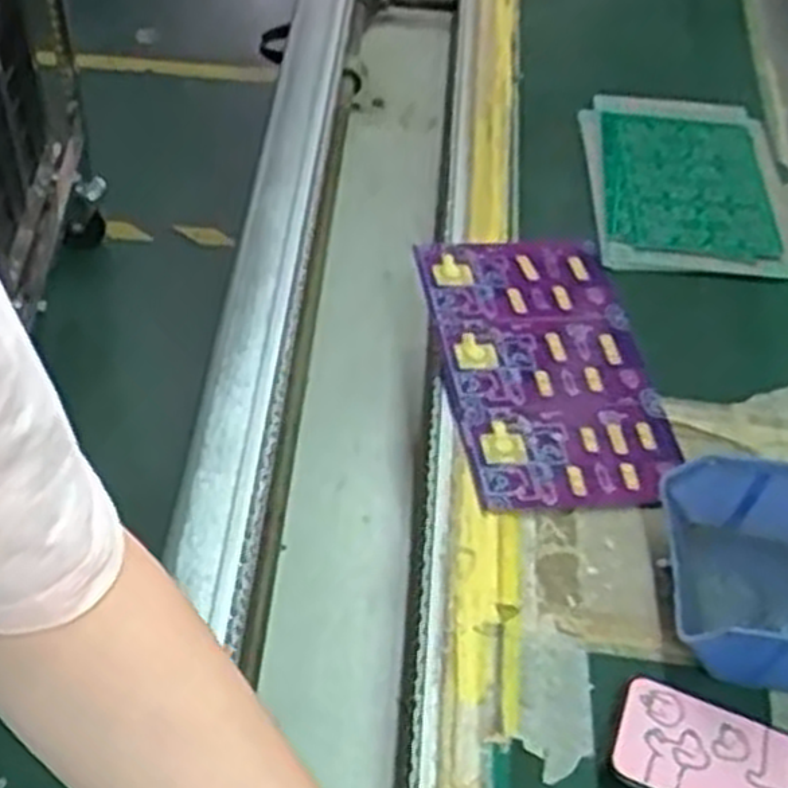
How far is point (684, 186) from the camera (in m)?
0.86
